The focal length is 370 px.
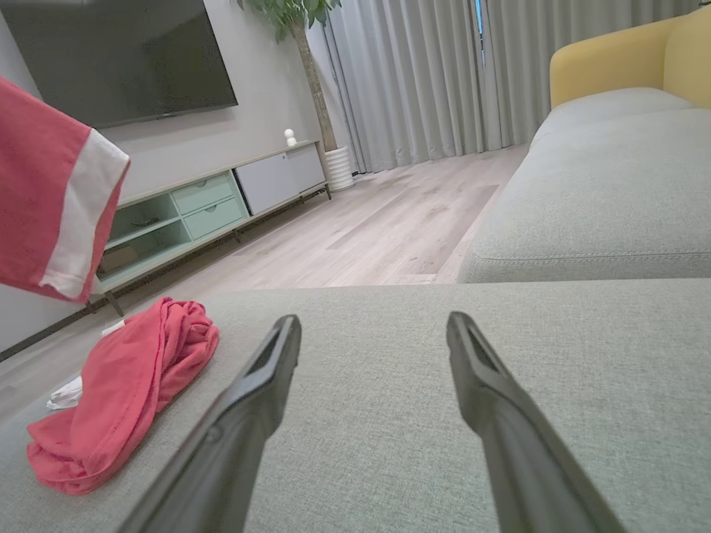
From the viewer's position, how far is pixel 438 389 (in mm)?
244

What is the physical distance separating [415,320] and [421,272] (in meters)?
1.029

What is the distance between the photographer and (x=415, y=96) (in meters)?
3.554

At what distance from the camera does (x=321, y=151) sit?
309.5cm

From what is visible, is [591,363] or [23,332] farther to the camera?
[23,332]

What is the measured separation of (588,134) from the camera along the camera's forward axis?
1032 millimetres

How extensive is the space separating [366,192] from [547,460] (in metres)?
3.070

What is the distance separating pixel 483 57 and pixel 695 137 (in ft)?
9.396

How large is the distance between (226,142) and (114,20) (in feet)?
2.957

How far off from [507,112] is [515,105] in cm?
8.0

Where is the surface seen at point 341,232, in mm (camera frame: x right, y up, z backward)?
(-83, 199, -2172)

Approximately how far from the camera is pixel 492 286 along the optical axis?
389 millimetres

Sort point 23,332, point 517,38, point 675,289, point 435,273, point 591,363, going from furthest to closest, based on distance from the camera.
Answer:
point 517,38
point 23,332
point 435,273
point 675,289
point 591,363

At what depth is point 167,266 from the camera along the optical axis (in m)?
2.433

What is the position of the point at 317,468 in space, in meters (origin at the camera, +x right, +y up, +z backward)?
(-0.023, -0.123, -0.214)

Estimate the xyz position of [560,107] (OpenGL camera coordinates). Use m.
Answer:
(1.145, 0.888, -2.056)

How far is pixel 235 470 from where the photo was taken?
0.210 feet

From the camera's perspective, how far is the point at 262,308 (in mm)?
492

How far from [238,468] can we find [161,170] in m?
2.663

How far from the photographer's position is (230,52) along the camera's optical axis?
282.0 cm

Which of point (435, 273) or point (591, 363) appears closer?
point (591, 363)

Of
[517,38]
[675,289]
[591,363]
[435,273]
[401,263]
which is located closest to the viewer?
[591,363]

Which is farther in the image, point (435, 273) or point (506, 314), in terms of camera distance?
point (435, 273)
